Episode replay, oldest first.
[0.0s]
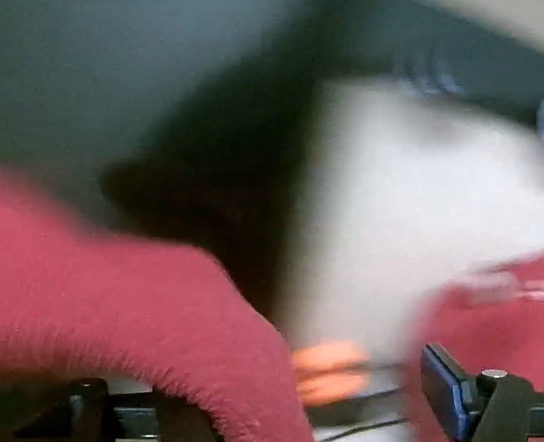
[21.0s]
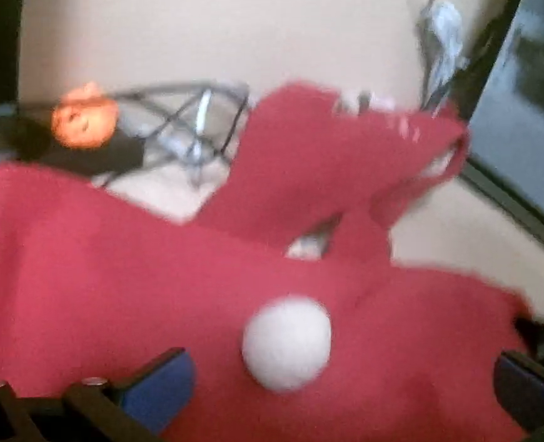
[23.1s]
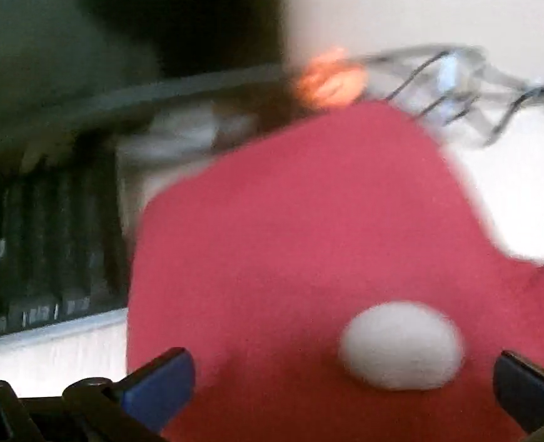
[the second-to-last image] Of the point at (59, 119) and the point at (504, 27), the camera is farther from the point at (504, 27).
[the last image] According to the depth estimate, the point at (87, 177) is 31 centimetres from the camera.
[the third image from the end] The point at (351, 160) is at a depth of 40 centimetres.
